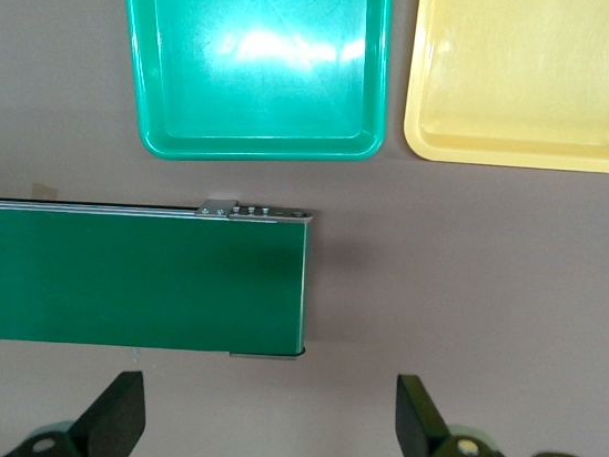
Operator: Give me the depth of point (264, 20).
Robot: About 17 inches.
Operator: What depth would a depth sensor at the camera report for point (11, 405)?
Robot: About 23 inches.
Operator: In the actual world, point (164, 257) is how far from point (264, 20)?
Robot: About 10 inches.
Operator: Guess how far point (589, 214) is from the lens.
Robot: About 19 inches.
Operator: If you measured from the camera, would point (186, 426) or point (164, 257) be closer?
Robot: Point (164, 257).
Operator: Tell me the distance between the camera and point (524, 130).
Robot: About 18 inches.
